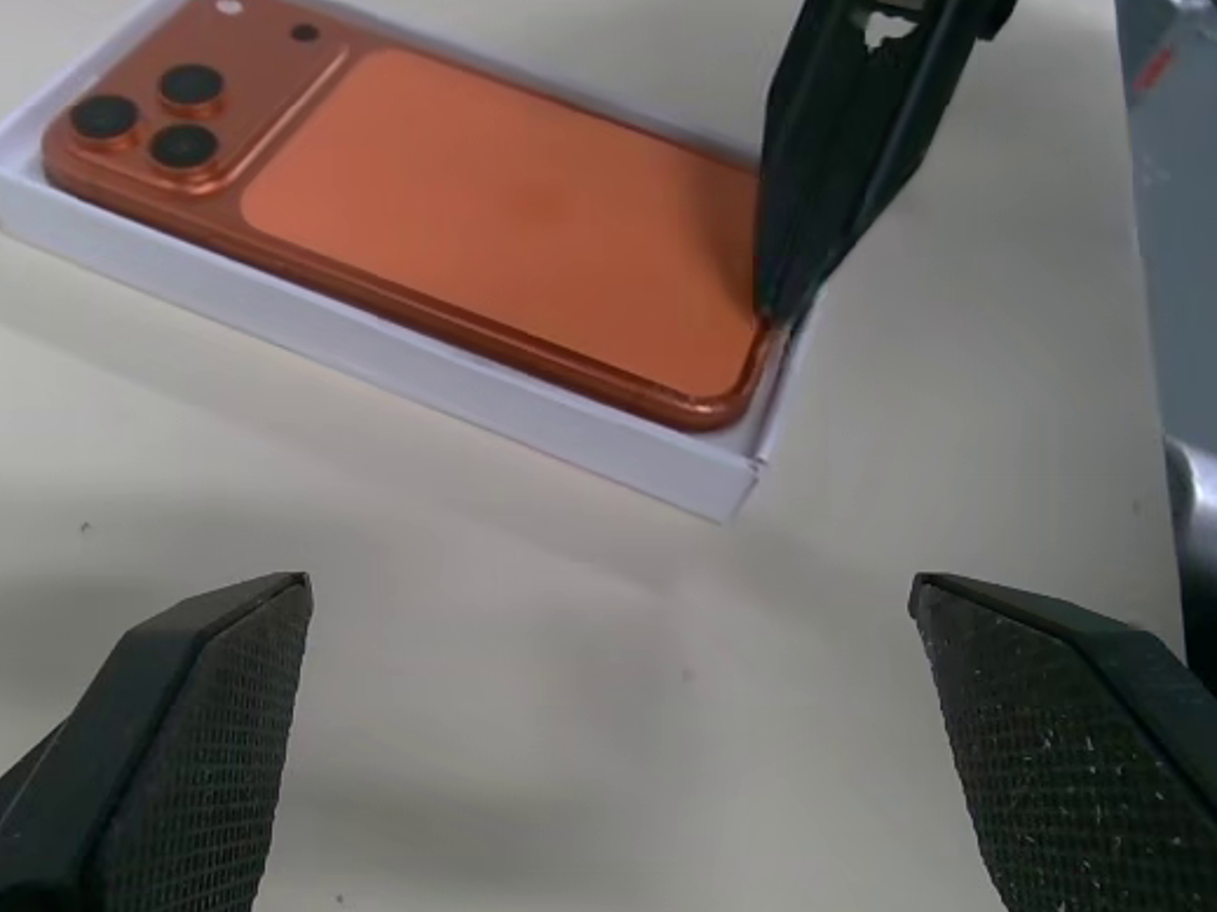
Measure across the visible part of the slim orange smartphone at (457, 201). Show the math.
Actual size ≈ 15.2 cm
Edge pixels: (109, 71), (750, 311)
Size in the image = √((750 - 109)² + (311 - 71)²) = 684 px
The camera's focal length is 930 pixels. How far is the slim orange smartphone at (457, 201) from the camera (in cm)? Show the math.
Depth = focal length · actual size / size in the image = 930 · 15.2 / 684 = 20.7 cm
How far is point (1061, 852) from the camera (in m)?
0.07
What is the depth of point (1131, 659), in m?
0.07
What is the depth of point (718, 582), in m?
0.18
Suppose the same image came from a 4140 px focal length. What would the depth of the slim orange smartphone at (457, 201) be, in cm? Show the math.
Depth = focal length · actual size / size in the image = 4140 · 15.2 / 684 = 92.0 cm
